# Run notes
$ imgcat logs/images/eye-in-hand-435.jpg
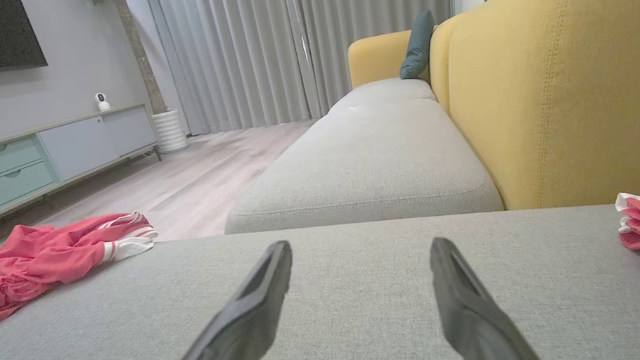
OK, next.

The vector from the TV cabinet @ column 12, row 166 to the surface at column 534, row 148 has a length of two hundred sixty-one centimetres.
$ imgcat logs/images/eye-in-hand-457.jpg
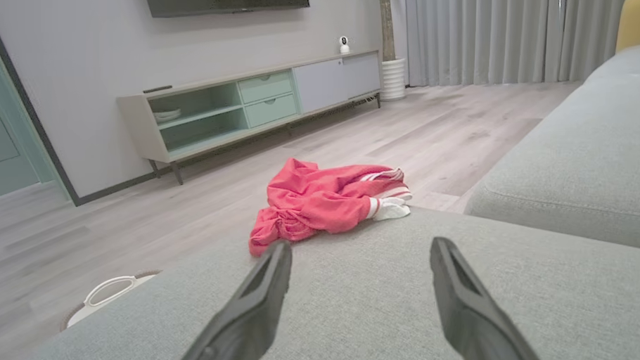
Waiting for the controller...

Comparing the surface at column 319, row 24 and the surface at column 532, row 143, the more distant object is the surface at column 319, row 24.
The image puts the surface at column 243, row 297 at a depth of nine centimetres.
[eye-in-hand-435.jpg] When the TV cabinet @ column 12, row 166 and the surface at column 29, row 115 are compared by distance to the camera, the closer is the TV cabinet @ column 12, row 166.
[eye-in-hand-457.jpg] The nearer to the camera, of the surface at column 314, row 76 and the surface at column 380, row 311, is the surface at column 380, row 311.
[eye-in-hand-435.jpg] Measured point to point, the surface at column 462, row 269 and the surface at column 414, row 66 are two hundred forty-five centimetres apart.
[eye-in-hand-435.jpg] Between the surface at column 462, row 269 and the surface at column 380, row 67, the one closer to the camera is the surface at column 462, row 269.
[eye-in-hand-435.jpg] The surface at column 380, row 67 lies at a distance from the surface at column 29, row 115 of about two hundred fifty centimetres.
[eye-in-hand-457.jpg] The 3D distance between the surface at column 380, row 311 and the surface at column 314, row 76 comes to two hundred fifty-eight centimetres.
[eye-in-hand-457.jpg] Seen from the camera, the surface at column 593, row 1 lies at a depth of two hundred eighty-one centimetres.
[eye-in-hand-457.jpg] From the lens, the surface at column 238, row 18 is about two hundred fifty-nine centimetres away.
